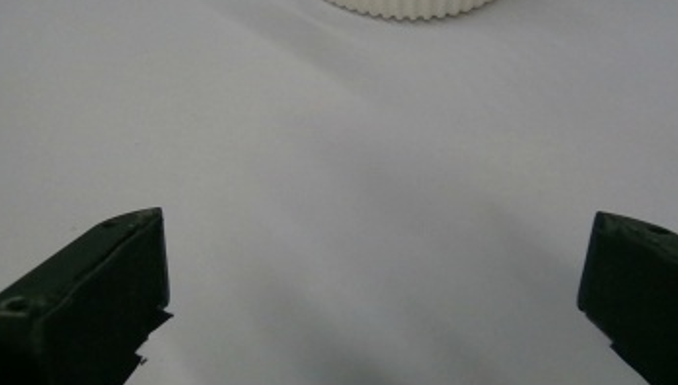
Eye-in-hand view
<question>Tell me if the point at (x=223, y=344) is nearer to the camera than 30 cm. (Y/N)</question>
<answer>Y.</answer>
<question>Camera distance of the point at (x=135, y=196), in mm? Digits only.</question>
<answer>180</answer>
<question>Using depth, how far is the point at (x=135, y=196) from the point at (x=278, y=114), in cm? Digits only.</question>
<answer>7.2</answer>
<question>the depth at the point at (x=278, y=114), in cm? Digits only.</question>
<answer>19.8</answer>
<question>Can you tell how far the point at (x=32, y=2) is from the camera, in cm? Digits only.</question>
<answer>29.2</answer>
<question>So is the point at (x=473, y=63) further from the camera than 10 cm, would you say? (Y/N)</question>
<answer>Y.</answer>
